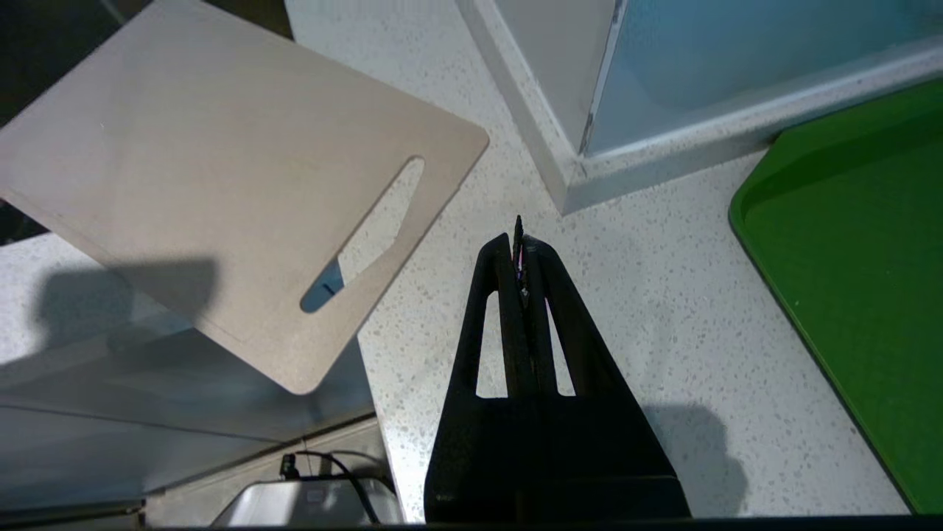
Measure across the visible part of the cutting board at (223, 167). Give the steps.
True size ≈ 24.4 cm
Edge pixels: (141, 289), (303, 49)
Size in pixels = √((303 − 141)² + (289 − 49)²) = 290 px
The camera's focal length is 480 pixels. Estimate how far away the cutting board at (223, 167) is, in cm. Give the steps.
Distance from the camera = focal length × true size ÷ size in pixels = 480 × 24.4 ÷ 290 = 40.4 cm
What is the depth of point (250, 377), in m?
0.558
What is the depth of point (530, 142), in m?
0.368
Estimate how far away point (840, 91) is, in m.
0.327
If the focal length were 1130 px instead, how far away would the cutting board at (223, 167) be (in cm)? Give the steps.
Distance from the camera = focal length × true size ÷ size in pixels = 1130 × 24.4 ÷ 290 = 95.1 cm
